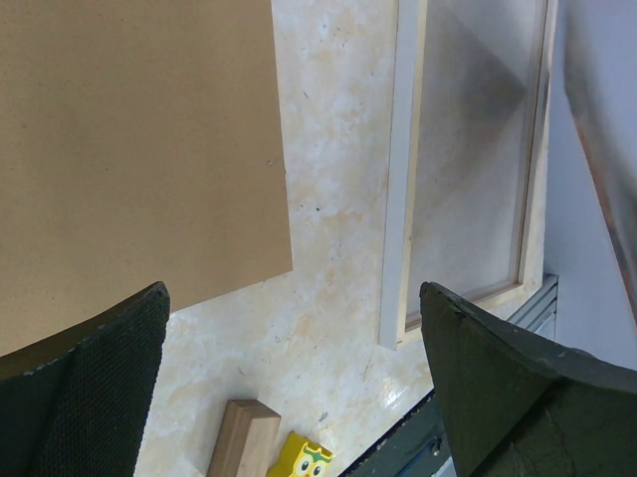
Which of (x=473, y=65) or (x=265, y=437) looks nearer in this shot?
(x=265, y=437)

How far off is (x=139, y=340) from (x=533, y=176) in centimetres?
67.7

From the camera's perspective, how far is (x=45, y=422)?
0.07m

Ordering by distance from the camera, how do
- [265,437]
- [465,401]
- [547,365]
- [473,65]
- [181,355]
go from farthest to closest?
[473,65], [265,437], [181,355], [465,401], [547,365]

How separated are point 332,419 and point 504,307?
1.226 ft

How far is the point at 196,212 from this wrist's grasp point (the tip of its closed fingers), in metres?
0.14

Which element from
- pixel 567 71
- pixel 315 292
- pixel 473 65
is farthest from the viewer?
pixel 567 71

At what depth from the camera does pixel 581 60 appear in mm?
686

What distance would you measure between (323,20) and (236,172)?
5.60 inches

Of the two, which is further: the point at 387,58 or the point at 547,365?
the point at 387,58

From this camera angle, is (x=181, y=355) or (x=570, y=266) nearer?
(x=181, y=355)

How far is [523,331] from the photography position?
104 millimetres

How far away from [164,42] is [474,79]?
38.3 centimetres

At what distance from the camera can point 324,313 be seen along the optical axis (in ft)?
1.24

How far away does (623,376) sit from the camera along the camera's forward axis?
0.07 m

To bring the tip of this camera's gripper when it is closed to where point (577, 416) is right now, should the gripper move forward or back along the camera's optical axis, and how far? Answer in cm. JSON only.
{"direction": "back", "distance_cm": 7.9}

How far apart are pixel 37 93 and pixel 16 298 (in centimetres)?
10.2

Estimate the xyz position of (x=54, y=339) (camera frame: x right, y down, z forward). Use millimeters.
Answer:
(-57, 22, 90)

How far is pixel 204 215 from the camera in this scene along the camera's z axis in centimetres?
27.5

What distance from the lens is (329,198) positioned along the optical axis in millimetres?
361

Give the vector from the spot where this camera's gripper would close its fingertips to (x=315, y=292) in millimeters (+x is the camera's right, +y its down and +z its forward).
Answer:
(5, 26, 215)

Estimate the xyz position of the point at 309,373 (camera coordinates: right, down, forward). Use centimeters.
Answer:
(-0.9, 11.7, 37.3)

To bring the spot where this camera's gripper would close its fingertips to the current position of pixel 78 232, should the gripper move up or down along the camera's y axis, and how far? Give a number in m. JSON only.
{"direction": "up", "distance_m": 0.023}

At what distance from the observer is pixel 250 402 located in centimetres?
32.1

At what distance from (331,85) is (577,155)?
0.57 m

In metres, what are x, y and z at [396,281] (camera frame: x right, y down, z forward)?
(0.075, 0.042, 0.420)

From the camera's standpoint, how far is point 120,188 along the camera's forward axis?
23.5 centimetres
